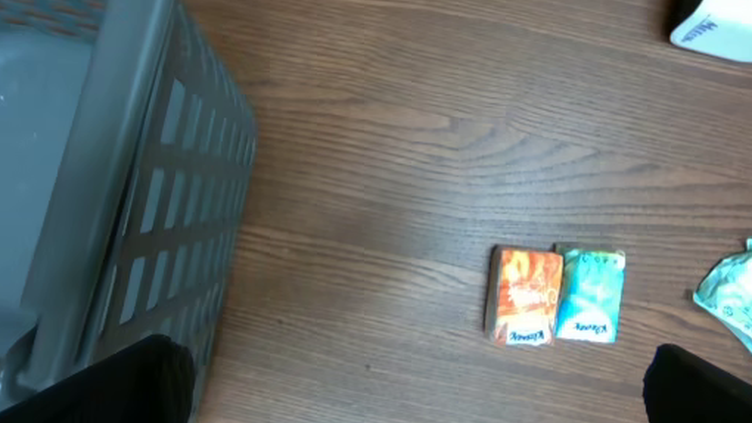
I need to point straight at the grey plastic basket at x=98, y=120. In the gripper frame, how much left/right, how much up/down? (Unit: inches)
3.0 inches to the left, 1.5 inches up
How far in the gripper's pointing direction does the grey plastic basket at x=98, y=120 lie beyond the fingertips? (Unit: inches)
1.6 inches
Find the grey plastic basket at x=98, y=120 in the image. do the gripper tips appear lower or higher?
lower
